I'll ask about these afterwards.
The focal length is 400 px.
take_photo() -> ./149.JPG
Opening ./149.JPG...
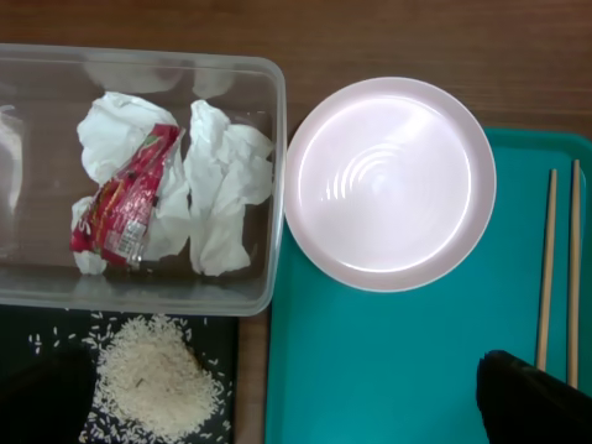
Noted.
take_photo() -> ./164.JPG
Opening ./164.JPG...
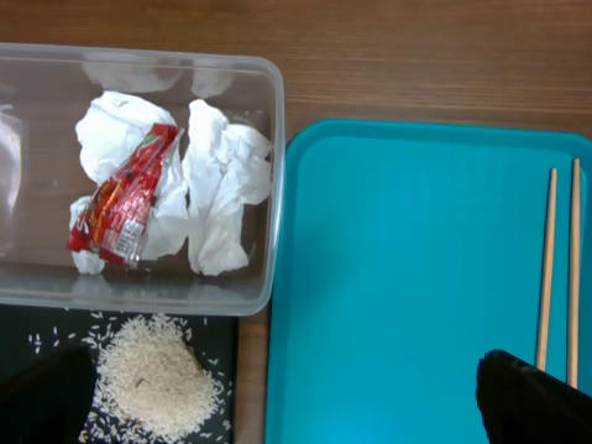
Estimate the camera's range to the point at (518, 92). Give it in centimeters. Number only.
38.4
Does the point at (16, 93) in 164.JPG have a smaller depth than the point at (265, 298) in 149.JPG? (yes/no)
No.
